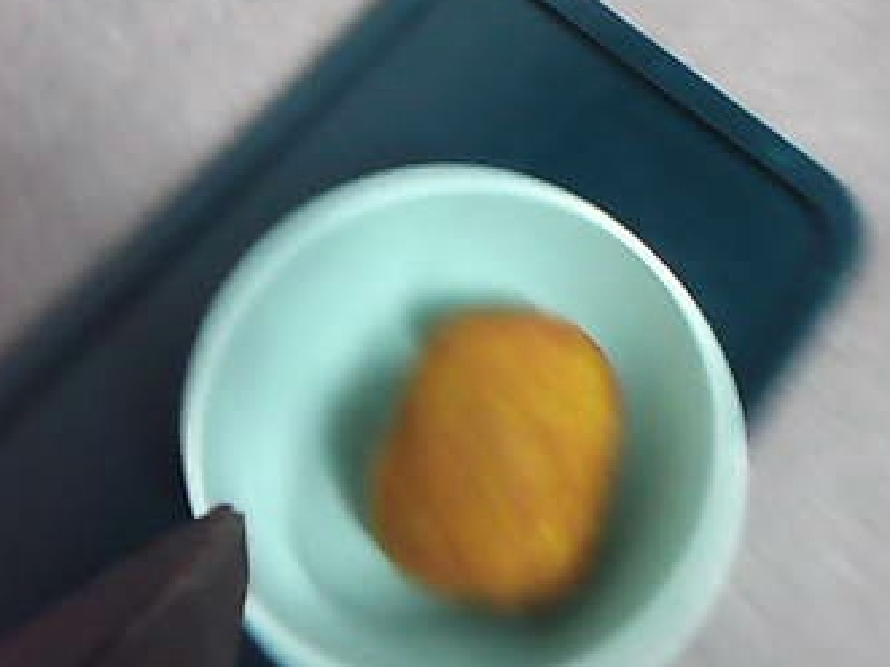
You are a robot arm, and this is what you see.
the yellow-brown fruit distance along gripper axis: 5.8 inches
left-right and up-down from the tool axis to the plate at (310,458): Left 3.0 inches / down 3.7 inches
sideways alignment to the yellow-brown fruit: Left 1.0 inches
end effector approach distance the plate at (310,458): 6.8 inches
